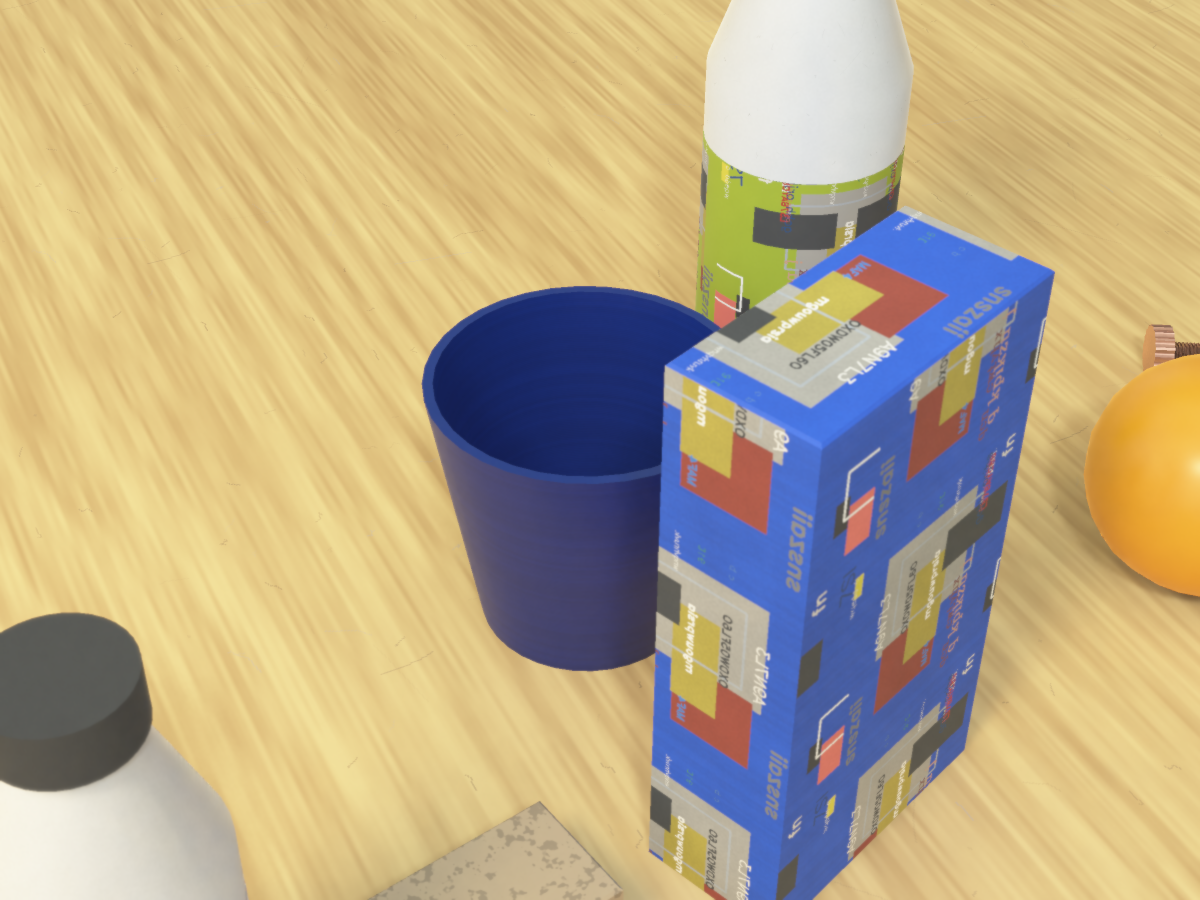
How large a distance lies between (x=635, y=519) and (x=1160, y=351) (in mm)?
241

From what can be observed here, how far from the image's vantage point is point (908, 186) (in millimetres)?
755

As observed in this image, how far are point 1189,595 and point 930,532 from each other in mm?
175

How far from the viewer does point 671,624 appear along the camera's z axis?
1.425 feet

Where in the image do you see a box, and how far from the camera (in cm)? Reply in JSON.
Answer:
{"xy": [833, 550], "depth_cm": 39.5}

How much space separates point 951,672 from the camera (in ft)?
1.586

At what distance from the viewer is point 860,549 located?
40.5 centimetres

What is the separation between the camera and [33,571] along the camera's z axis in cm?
57.5

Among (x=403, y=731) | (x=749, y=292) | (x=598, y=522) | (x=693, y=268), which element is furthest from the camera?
(x=693, y=268)

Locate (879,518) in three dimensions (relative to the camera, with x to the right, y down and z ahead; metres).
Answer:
(0.061, 0.015, 0.405)

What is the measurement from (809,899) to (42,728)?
23.4 cm

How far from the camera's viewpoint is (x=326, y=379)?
652 mm

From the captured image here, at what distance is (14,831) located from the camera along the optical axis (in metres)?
0.322

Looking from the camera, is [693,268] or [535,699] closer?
[535,699]

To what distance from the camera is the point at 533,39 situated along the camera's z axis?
0.854 meters

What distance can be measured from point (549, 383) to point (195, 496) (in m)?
0.128

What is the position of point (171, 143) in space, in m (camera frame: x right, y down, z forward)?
(-0.179, -0.128, 0.779)

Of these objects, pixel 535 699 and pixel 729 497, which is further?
pixel 535 699
